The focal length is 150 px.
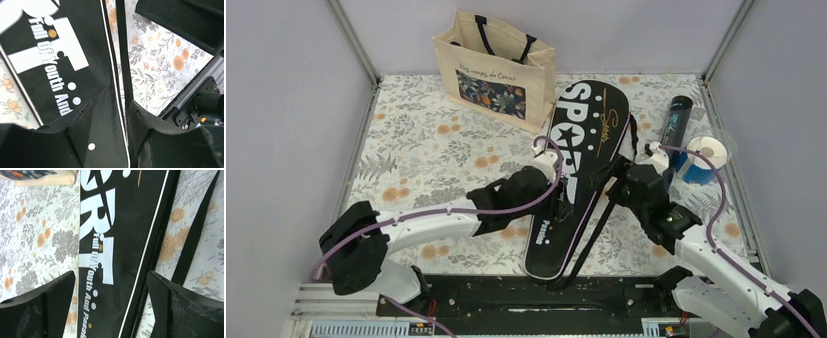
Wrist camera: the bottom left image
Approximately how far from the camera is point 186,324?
72 millimetres

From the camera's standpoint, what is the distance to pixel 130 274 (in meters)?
0.247

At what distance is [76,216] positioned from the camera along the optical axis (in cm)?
36.9

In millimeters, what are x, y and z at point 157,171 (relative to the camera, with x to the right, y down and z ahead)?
(70, -127, 230)

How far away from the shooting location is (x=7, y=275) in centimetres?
58.1

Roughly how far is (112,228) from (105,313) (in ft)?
0.491

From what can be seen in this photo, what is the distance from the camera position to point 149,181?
0.769ft

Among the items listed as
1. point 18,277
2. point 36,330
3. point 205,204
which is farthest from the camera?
point 18,277

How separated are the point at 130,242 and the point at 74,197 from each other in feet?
0.717

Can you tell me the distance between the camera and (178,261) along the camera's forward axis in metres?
0.233

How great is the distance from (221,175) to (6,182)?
75.4 centimetres

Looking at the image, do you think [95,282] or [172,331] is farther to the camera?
[95,282]

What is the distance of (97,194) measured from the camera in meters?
0.300

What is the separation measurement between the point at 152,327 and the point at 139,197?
215 millimetres

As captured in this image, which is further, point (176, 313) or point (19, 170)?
point (19, 170)

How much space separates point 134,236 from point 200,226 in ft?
0.320

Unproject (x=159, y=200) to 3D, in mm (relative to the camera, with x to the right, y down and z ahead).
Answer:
(72, -81, 228)

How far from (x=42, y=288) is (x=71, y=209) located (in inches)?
12.55

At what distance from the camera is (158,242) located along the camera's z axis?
243 mm

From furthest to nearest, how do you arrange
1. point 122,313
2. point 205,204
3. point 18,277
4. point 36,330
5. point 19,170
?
point 18,277 → point 19,170 → point 122,313 → point 205,204 → point 36,330

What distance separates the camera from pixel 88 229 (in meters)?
0.318

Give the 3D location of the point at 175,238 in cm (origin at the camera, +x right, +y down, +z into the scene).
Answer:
(9.9, -2.4, 23.7)

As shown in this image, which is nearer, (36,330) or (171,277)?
(36,330)
